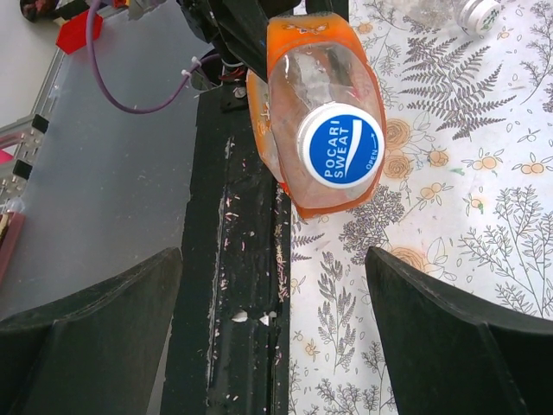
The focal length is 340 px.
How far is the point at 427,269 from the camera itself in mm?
297

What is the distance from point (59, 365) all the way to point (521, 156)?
36.4 centimetres

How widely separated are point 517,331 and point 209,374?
32.9cm

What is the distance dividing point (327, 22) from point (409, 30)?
1.005ft

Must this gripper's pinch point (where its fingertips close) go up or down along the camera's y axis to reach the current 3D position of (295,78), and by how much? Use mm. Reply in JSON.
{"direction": "up", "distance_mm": 79}

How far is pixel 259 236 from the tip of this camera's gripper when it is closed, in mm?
236

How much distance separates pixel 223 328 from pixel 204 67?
0.411m

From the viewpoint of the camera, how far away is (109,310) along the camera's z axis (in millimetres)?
86

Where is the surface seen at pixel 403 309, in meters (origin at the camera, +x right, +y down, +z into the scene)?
(0.040, 0.031, 0.106)

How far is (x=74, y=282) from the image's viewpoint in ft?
1.540

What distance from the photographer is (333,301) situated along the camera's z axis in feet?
1.043

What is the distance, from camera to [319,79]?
14.8 cm

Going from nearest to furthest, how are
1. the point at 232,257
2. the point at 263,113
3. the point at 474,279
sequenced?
the point at 263,113 → the point at 474,279 → the point at 232,257

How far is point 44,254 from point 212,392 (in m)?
0.370

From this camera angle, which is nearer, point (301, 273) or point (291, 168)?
point (291, 168)

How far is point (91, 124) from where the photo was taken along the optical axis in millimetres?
618

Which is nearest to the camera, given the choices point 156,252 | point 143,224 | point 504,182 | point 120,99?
point 504,182

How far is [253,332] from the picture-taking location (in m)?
0.342

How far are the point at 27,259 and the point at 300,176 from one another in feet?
1.822

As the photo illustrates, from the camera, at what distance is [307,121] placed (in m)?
0.127

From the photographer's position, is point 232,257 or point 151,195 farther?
point 151,195

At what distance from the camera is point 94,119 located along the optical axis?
0.620 m

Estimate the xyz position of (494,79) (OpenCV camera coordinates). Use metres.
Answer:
(0.222, -0.134, 0.342)

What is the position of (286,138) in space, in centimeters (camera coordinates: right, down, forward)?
(0.5, -3.4, 15.9)

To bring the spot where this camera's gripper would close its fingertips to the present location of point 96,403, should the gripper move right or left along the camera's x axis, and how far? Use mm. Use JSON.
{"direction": "left", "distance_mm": 42}

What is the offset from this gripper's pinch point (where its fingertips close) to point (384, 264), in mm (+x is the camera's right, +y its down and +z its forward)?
(41, 0, -24)

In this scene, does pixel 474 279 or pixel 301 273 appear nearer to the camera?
pixel 474 279
